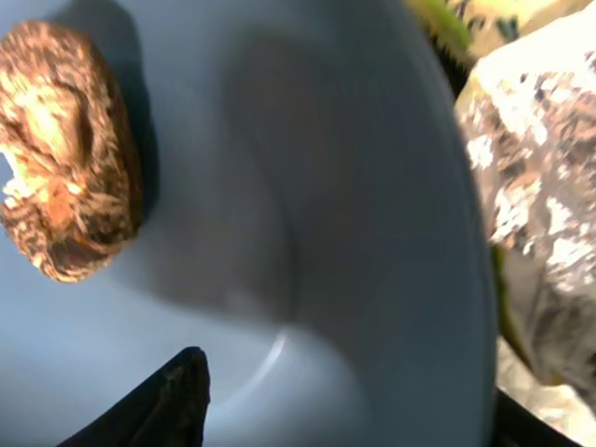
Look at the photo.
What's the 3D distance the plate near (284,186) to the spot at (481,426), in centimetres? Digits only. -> 6.5
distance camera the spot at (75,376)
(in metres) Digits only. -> 0.138
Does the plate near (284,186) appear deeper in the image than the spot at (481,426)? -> yes
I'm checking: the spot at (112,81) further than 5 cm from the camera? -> yes
